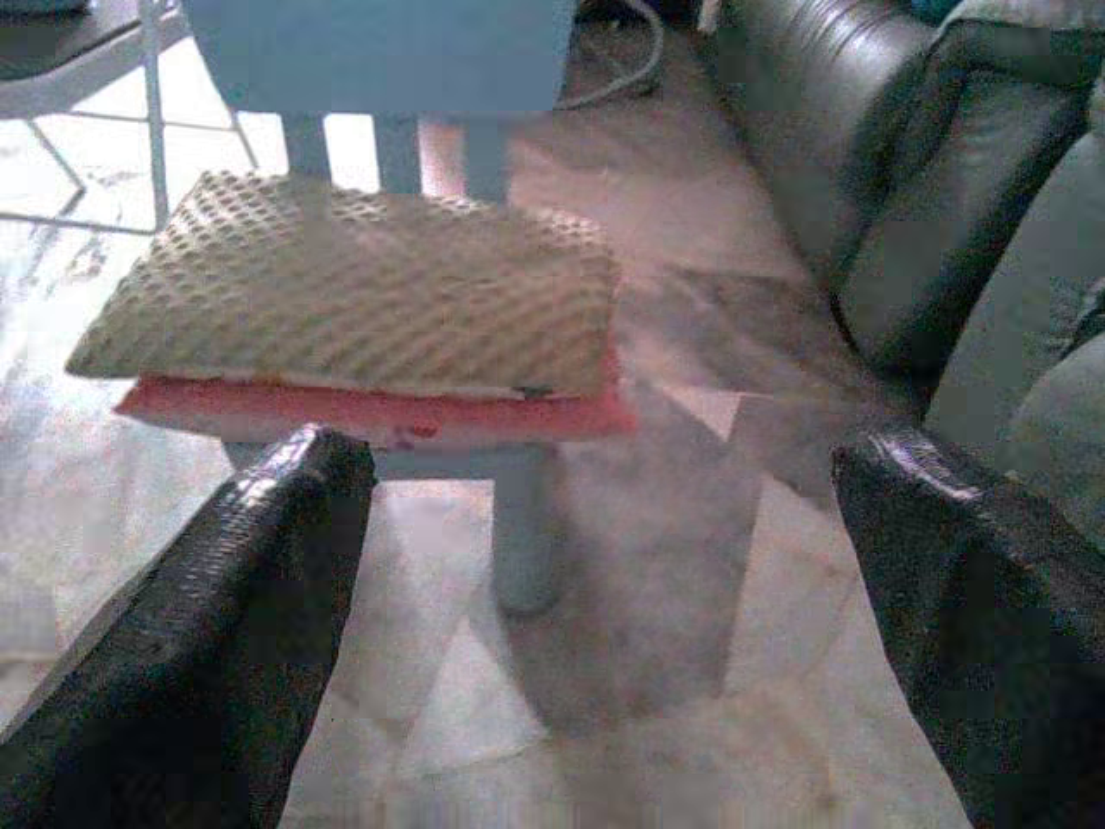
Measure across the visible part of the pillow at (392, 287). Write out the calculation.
Actual size ≈ 39.3 cm
Edges: (130, 273), (611, 300)
Size in the image = √((611 − 130)² + (300 − 273)²) = 482 px
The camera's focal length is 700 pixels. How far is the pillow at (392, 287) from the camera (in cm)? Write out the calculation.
Depth = focal length × actual size ÷ size in the image = 700 × 39.3 ÷ 482 = 57.1 cm
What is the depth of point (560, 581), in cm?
83.3
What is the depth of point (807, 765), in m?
0.72
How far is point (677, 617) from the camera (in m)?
0.82
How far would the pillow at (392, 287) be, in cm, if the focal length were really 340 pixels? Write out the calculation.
Depth = focal length × actual size ÷ size in the image = 340 × 39.3 ÷ 482 = 27.7 cm
